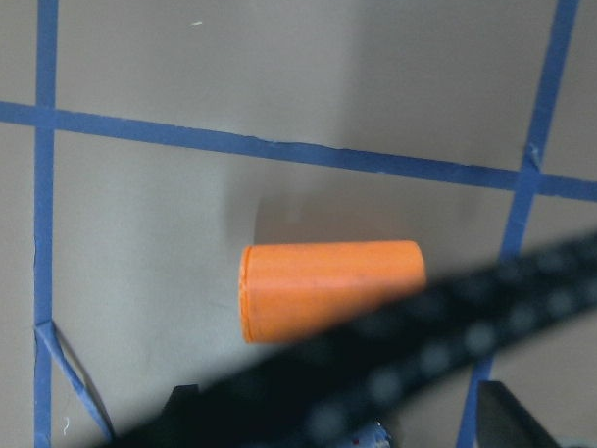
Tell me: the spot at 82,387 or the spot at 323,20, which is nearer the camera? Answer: The spot at 323,20.
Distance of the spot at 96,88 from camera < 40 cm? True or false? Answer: True.
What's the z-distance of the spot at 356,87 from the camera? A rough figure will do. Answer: ~22 cm.
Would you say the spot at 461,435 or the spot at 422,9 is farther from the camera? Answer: The spot at 461,435.
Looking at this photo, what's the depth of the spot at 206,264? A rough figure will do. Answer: ~24 cm.
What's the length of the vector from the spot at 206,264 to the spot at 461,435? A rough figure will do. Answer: ~17 cm.
